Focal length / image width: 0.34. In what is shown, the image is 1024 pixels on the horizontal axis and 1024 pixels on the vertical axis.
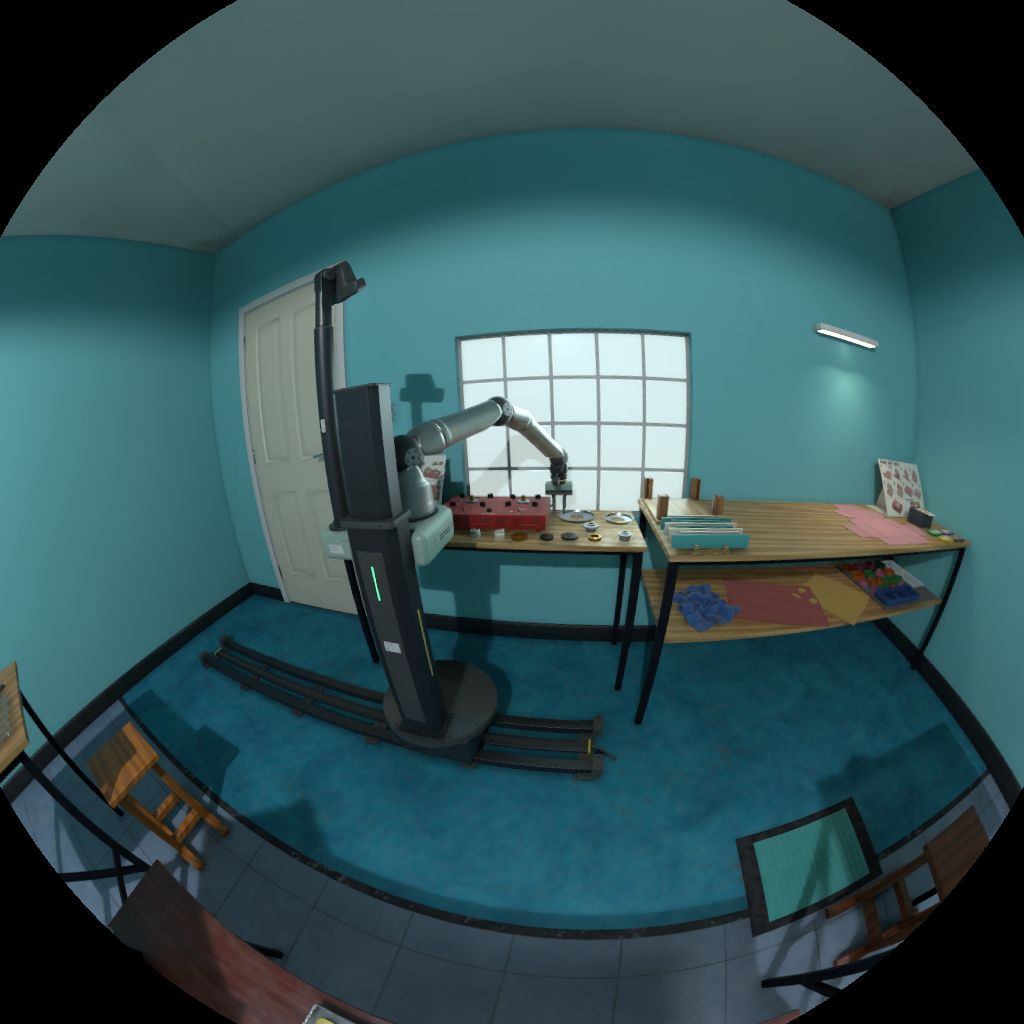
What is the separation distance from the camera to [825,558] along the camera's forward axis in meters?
0.83

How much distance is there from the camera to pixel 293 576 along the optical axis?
2.03 metres

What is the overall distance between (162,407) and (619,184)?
2.80m

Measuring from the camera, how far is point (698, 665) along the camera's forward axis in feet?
4.71

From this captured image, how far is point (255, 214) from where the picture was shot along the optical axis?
45.91 inches

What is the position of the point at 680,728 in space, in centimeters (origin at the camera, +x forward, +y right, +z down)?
(110.8, 67.8, 87.1)

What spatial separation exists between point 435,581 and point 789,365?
2.06 metres

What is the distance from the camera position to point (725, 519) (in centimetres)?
102.6

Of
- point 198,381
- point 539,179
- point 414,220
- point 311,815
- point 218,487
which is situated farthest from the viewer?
point 218,487

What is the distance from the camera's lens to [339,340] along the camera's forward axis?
1459 mm

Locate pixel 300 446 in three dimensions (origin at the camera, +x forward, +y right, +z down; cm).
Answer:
(171.2, -119.8, -37.1)

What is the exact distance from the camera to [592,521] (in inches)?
54.63

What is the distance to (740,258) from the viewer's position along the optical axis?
1027 mm

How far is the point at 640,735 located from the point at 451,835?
31.27 inches

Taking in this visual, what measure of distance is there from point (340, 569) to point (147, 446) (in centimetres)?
153.3

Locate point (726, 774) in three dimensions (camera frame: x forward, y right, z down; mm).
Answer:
(845, 777, 951)

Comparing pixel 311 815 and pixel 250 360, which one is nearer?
pixel 311 815

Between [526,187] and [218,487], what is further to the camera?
[218,487]

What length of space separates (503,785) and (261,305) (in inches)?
106.22

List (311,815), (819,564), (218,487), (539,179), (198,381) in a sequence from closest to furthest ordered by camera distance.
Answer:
1. (311,815)
2. (539,179)
3. (819,564)
4. (198,381)
5. (218,487)

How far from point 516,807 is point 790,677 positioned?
139.8 centimetres

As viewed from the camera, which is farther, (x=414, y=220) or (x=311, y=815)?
(x=414, y=220)

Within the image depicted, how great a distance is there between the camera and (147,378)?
1.18 metres
